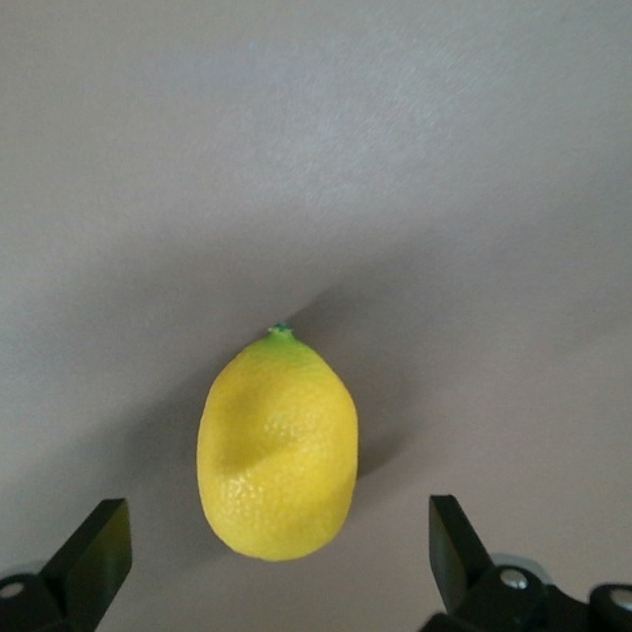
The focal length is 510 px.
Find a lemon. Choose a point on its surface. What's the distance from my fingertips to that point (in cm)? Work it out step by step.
Where the fingertips would meet: at (280, 503), depth ≈ 16.4 cm
Lemon: at (277, 441), depth ≈ 16.4 cm
Forward = object depth - fingertip depth = 16.4 - 16.4 = 0.0 cm
Right of the fingertips ≈ -0.1 cm
Down from the fingertips ≈ -2.0 cm
Distance = √(forward² + right² + down²) = √(0.0² + (-0.1)² + (-2.0)²) = 2.0 cm
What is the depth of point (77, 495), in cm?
22.8
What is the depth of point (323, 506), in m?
0.169
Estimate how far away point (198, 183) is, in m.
0.203
